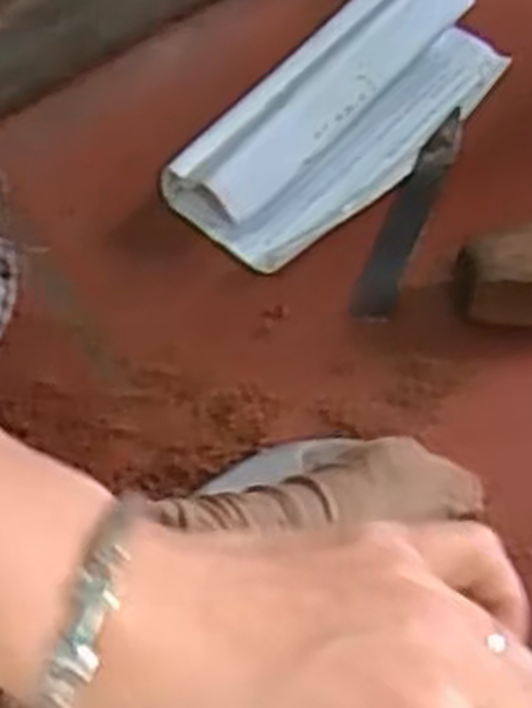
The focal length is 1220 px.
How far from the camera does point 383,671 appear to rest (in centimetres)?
26.3

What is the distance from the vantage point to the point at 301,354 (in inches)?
24.03

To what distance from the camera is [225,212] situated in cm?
62.8

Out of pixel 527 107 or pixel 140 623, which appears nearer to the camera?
pixel 140 623

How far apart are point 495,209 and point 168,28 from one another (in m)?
0.22

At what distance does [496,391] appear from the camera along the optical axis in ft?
1.99

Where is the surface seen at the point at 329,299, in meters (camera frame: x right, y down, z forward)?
(0.032, -0.028, 0.625)

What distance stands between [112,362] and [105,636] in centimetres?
34.0

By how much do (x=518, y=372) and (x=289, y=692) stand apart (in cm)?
37.8

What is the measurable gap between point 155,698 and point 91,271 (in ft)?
1.27

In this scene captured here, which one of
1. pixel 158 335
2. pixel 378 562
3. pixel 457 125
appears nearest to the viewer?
pixel 378 562

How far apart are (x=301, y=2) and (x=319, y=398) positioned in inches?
10.55

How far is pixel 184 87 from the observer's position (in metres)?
0.69

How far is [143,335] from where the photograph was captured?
0.60m

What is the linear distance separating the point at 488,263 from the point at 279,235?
0.11 metres

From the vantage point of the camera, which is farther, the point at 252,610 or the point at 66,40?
the point at 66,40

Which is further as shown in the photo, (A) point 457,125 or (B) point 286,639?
(A) point 457,125

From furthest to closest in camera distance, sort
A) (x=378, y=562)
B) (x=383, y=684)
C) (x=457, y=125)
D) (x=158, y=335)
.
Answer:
(x=457, y=125) > (x=158, y=335) > (x=378, y=562) > (x=383, y=684)

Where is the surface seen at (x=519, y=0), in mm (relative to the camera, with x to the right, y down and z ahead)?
(157, -218, 736)

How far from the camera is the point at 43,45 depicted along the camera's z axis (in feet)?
2.12

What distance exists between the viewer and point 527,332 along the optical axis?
0.62 m

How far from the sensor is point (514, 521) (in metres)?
0.58

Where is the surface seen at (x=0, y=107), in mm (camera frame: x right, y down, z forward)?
(-145, -135, 659)
